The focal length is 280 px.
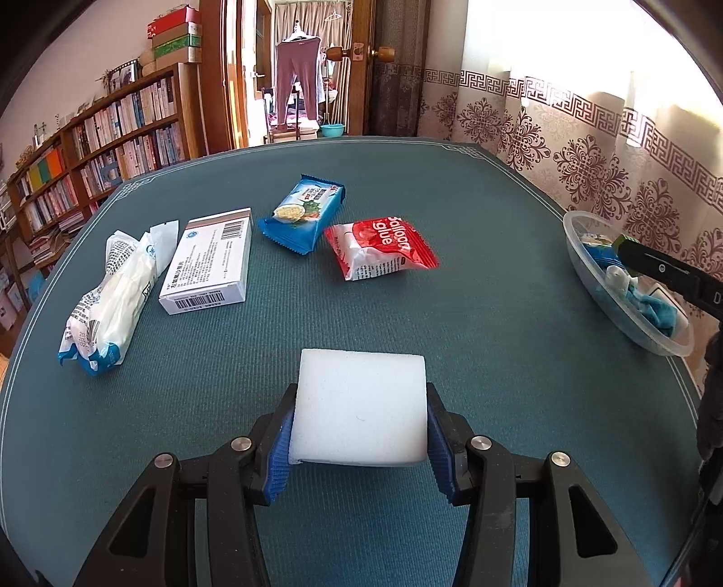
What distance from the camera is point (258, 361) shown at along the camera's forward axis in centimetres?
15.2

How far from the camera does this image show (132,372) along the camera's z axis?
13.6cm

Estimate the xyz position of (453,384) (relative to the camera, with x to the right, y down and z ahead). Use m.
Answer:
(0.051, 0.038, 0.149)

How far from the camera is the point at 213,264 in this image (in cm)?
17.3

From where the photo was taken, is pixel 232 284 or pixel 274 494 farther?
pixel 232 284

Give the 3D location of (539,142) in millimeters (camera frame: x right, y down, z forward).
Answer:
(322, -323, 360)

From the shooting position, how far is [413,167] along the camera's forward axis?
35.6 centimetres

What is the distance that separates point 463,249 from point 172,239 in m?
0.255

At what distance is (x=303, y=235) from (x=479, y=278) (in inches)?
5.67

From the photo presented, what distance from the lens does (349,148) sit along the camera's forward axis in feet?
1.307

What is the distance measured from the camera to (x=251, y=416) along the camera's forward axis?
13.1cm

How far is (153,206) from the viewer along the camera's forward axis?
27.9 cm

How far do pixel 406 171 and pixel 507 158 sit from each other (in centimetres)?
28.9

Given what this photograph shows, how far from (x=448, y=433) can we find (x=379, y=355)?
0.042 m

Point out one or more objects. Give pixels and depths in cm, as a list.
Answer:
- sponge (359, 407): 9.8 cm

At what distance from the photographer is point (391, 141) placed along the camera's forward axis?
443 mm

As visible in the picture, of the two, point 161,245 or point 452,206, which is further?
point 452,206

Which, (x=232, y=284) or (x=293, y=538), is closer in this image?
(x=293, y=538)
